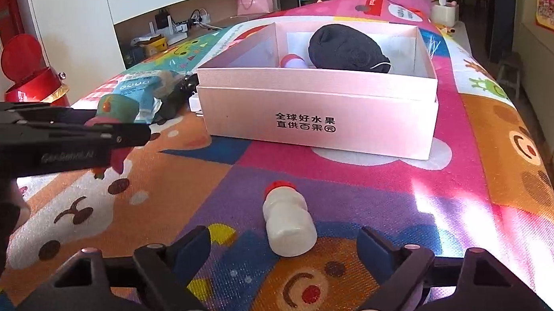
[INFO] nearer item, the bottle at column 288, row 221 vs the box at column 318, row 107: the bottle
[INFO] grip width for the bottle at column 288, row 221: 2.5 centimeters
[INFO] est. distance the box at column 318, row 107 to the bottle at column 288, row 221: 10.1 centimeters
